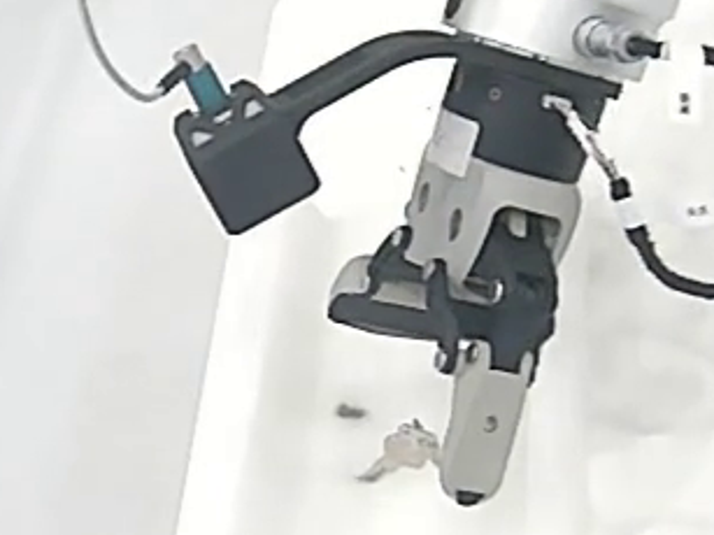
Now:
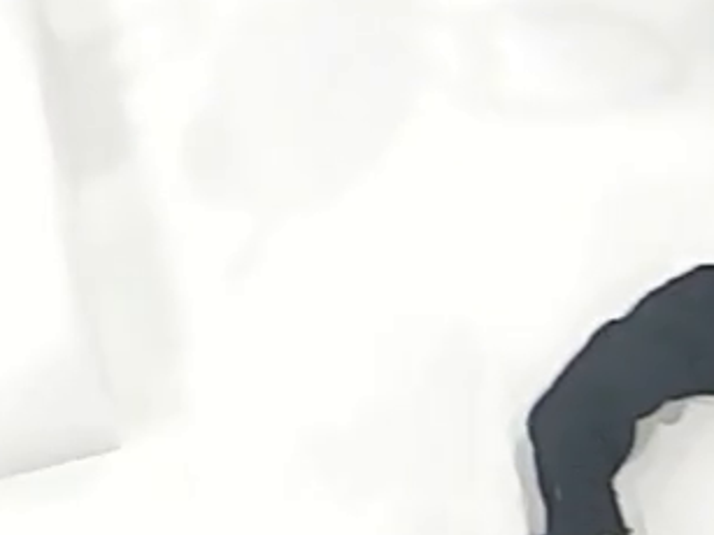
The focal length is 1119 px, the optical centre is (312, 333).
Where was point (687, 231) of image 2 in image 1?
out of view
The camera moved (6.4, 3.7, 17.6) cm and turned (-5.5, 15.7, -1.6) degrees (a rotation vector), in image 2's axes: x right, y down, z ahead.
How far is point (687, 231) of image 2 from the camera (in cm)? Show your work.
In image 1: out of view, so can't triangulate
Estimated depth ≈ 32.2 cm
